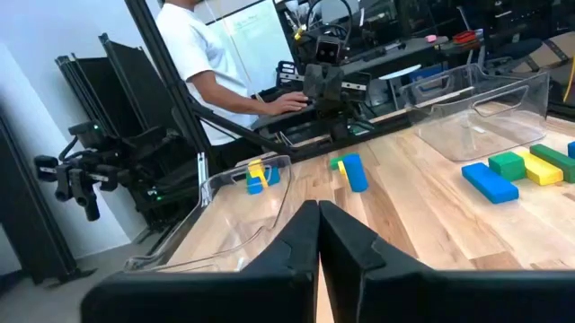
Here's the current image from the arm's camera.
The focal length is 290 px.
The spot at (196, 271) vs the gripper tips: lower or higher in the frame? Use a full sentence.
The spot at (196, 271) is lower in the frame.
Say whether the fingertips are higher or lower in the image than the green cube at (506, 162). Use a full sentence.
The fingertips are lower in the image.
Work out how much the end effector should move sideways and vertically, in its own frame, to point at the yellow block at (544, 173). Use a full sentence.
Move the gripper 299 mm to the right and 84 mm down.
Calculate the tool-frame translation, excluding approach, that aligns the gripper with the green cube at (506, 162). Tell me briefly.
Move 271 mm to the right and 81 mm down.
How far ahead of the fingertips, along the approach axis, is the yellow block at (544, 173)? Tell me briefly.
That'd be 237 mm.
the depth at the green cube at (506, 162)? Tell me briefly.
386 mm or so.
